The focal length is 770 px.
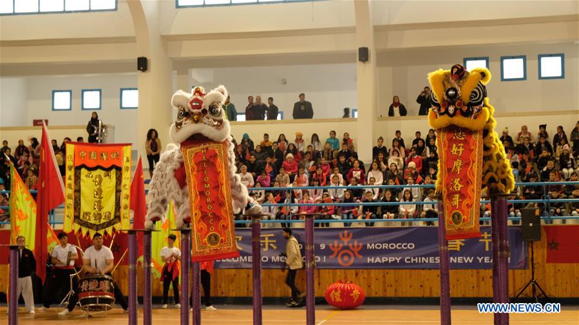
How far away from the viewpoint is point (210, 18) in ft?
73.3

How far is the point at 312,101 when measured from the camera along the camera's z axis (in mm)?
28766

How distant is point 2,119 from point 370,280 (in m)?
18.3

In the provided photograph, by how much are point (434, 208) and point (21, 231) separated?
27.0 feet

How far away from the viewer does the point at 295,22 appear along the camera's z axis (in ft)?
72.0

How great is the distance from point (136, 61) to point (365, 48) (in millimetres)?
6935

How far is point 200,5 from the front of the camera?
22.6 meters

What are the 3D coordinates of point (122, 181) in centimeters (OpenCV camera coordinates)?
(-311, 35, 1445)

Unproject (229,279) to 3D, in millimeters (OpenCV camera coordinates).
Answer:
(-1213, 2374, 15688)

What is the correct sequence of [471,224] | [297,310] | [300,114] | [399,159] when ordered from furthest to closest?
[300,114], [399,159], [297,310], [471,224]

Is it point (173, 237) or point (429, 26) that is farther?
point (429, 26)

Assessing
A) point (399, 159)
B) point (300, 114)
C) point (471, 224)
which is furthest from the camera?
point (300, 114)

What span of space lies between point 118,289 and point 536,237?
773 centimetres

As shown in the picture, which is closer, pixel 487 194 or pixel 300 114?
pixel 487 194

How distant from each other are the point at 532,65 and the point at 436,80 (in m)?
17.1

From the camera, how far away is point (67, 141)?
14.9 metres

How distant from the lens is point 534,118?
2136 centimetres

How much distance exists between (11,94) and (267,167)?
44.9ft

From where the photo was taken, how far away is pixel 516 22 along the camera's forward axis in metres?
21.3

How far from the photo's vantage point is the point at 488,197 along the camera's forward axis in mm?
7629

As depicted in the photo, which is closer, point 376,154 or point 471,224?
point 471,224

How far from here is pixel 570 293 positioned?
47.5 ft

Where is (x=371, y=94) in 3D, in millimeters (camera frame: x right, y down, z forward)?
(2251, -1861, 21312)
